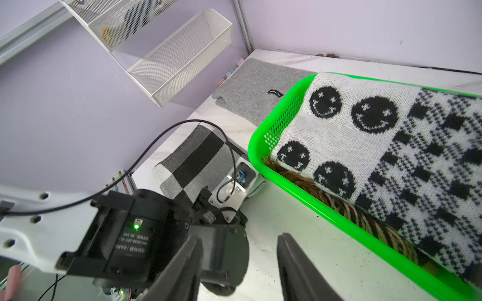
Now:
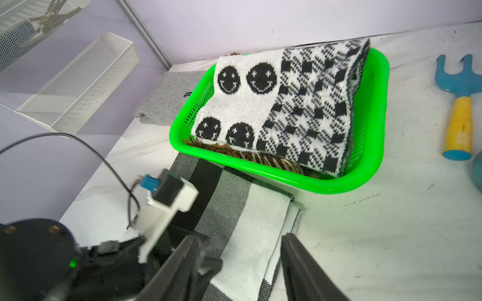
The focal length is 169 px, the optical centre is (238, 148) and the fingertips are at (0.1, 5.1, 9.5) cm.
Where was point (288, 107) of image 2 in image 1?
[407, 164]
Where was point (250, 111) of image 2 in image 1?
[349, 151]
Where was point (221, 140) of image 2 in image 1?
[306, 173]
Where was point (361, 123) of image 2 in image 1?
out of view
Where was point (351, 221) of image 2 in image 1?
out of view
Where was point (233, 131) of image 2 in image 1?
[325, 170]
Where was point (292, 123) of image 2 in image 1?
[413, 188]
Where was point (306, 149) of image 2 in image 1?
[436, 236]
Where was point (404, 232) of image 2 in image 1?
out of view
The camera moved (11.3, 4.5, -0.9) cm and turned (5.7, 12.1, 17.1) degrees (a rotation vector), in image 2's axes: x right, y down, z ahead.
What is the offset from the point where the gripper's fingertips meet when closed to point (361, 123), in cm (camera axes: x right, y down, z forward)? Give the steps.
Same point in image 1: out of view, so can't triangulate
Depth ≈ 26.3 cm
Right of the camera ≈ 19.2 cm
Down from the camera ≈ -3.6 cm
Offset = (right, down, depth) − fingertips = (19.2, -3.6, 26.3) − (0.1, 5.1, 9.5) = (19.1, -8.7, 16.8) cm
Between the fingers? no
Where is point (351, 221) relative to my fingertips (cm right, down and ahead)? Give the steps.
Same point in image 1: out of view, so can't triangulate
Depth ≈ 25.7 cm
Right of the camera ≈ 17.2 cm
Down from the camera ≈ 10.4 cm
Offset = (right, down, depth) − fingertips = (17.2, 10.4, 25.7) − (0.1, 5.1, 9.5) = (17.1, 5.3, 16.2) cm
Between the fingers? no
